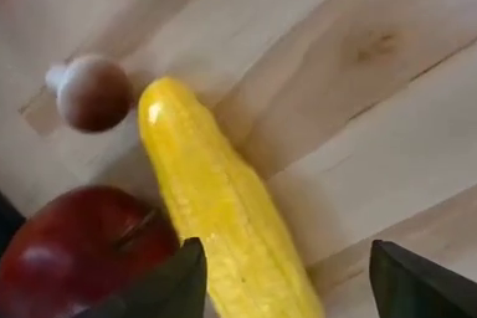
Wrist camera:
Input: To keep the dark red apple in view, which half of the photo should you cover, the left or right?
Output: right
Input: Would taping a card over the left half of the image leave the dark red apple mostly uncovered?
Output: no
